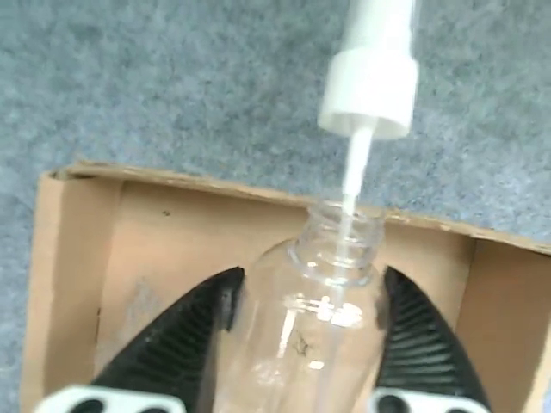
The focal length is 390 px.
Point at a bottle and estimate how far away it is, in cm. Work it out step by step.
Position in the image: (308, 331)
Opposite edges: (240, 299), (385, 331)
Apparent size = sqrt((385 - 240)^2 + (331 - 299)^2) = 148 px
Real size ≈ 3.9 cm
Depth = focal length * real size / apparent size = 390 * 3.9 / 148 = 10.3 cm
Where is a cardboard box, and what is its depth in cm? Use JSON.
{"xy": [126, 237], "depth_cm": 13.7}
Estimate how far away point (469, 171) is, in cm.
15.3
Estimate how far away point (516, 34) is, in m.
0.147
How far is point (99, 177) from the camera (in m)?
0.114
